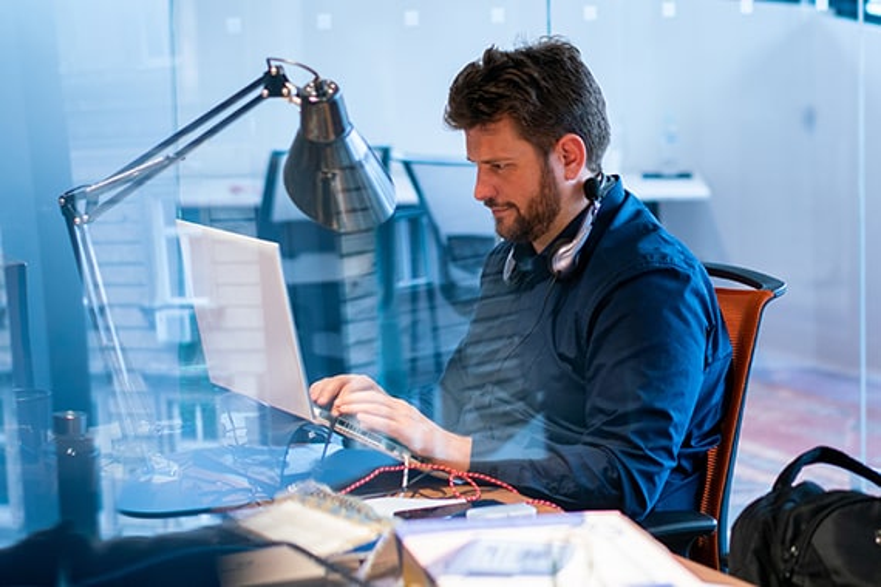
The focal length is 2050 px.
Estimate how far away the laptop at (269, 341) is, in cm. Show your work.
Edge pixels: (176, 221), (408, 457)
Actual size ~ 36.8 cm
Apparent size = sqrt((408 - 176)**2 + (457 - 221)**2) = 331 px
Distance from the camera = focal length * actual size / apparent size = 2050 * 36.8 / 331 = 227.9 cm
